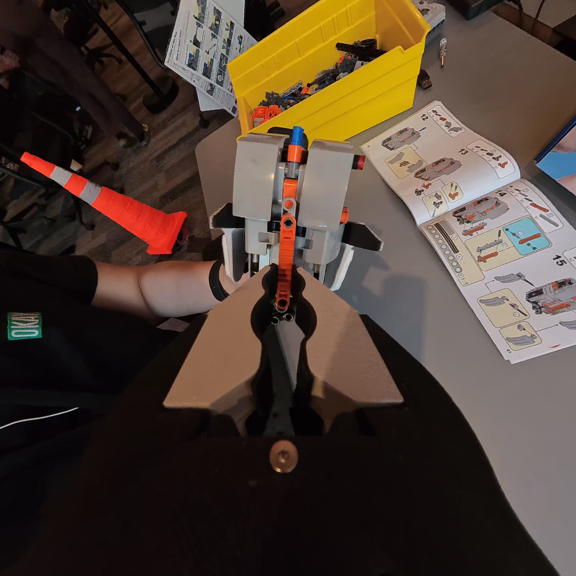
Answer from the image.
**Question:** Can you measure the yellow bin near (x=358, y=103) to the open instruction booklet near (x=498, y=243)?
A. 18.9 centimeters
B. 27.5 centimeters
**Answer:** B

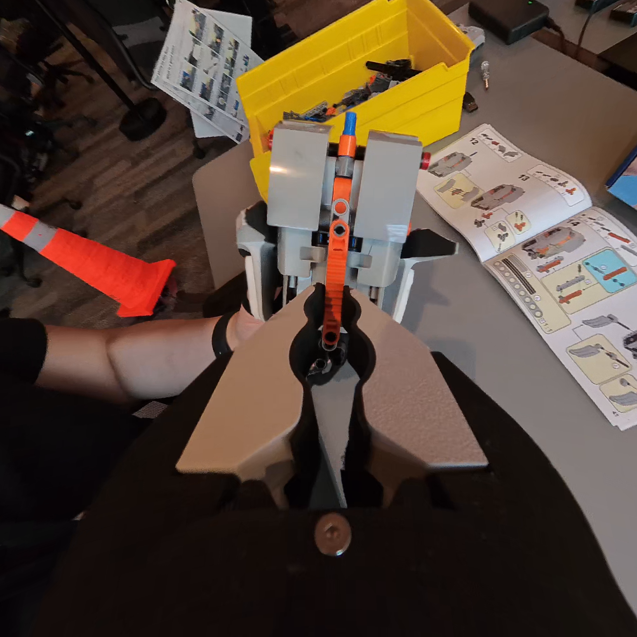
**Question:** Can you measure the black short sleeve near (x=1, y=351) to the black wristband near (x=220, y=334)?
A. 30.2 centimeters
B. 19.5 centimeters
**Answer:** B

